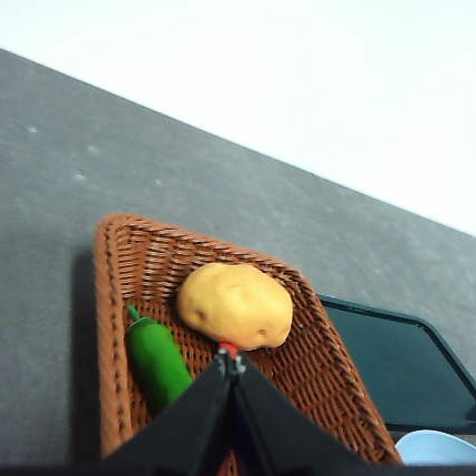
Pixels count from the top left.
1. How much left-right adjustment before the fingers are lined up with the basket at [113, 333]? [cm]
6.6 left
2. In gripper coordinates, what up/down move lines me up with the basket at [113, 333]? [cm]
6.1 down
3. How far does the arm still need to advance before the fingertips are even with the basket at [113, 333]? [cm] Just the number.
13.5
